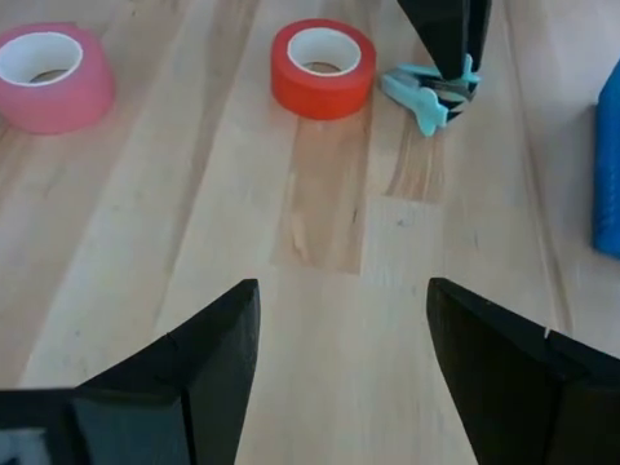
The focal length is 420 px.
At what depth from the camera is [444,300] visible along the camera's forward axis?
0.107 m

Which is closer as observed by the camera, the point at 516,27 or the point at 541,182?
the point at 541,182

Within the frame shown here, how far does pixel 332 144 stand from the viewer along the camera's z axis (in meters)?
0.240

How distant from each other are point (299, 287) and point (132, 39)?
0.651 feet

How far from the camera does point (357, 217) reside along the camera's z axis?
21.8 cm

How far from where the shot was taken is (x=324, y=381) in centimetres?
17.7

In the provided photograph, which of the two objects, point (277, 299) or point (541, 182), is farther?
point (541, 182)

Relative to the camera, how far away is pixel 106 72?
23.5cm

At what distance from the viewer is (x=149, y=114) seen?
0.240 m

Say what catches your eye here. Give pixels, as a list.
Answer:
- red tape roll (322, 67)
- pink roll (45, 78)

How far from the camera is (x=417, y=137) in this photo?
0.813 feet

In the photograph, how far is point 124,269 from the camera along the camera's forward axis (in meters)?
0.194

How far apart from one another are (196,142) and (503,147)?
0.585ft

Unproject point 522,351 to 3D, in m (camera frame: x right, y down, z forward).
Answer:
(0.037, 0.021, 0.072)

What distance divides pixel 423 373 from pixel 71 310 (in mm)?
155

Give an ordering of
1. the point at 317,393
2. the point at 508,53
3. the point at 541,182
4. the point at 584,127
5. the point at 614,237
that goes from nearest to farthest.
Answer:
1. the point at 317,393
2. the point at 614,237
3. the point at 541,182
4. the point at 584,127
5. the point at 508,53

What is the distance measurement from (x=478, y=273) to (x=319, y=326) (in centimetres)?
8.4

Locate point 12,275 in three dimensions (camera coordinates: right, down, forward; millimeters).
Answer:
(-133, 19, 188)
